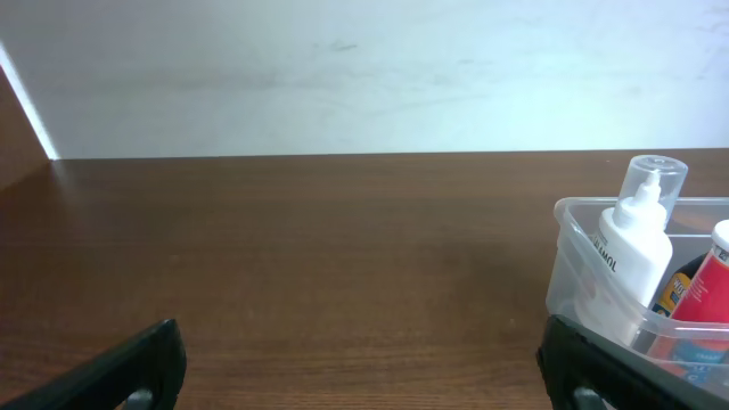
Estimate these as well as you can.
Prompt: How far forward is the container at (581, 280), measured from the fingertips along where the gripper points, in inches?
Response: 6.1 inches

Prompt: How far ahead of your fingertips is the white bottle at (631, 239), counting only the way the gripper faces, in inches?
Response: 5.6 inches

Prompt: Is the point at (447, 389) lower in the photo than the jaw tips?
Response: yes

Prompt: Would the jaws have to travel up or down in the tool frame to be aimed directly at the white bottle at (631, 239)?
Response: down

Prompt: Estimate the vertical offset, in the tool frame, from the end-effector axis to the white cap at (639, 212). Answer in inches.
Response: 1.6 inches down

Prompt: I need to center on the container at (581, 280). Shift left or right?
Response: right

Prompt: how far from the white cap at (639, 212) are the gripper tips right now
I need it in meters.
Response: 0.239 meters

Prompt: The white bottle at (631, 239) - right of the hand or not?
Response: yes

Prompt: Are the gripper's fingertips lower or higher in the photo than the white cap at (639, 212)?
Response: lower

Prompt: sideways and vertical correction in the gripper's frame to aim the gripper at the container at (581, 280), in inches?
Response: 6.5 inches to the right, then 4.0 inches down

